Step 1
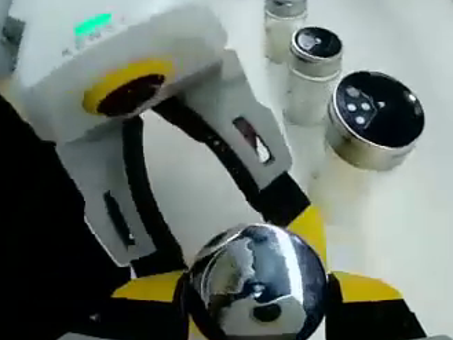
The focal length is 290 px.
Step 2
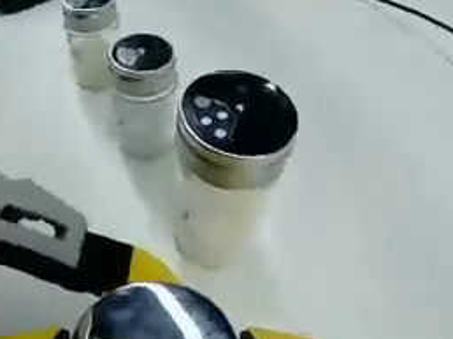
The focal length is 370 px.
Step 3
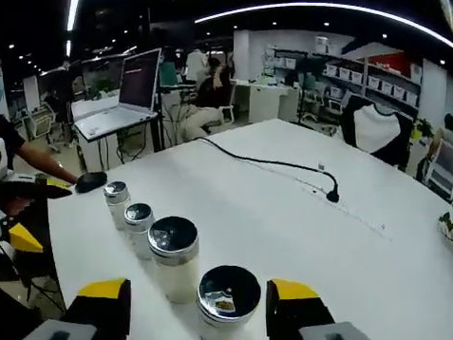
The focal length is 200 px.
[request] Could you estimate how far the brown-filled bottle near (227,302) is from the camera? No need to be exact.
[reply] 0.12 meters.
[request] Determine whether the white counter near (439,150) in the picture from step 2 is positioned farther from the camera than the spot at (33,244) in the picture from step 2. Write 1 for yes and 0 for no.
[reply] 1
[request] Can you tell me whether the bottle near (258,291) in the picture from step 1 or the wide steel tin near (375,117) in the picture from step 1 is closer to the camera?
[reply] The bottle.
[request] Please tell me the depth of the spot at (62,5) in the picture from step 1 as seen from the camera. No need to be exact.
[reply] 0.06 meters.
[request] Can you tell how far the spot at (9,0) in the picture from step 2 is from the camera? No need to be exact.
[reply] 0.39 meters.
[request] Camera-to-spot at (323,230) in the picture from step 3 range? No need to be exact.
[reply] 0.33 meters.
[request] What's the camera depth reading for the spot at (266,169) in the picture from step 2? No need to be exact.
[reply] 0.15 meters.
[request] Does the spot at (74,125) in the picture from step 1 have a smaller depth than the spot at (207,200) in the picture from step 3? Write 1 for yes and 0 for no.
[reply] 1
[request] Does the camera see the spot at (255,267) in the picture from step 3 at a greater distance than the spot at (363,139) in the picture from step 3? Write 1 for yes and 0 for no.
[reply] 0
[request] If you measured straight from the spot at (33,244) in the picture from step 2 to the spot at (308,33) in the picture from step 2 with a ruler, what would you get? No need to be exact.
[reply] 0.39 meters.
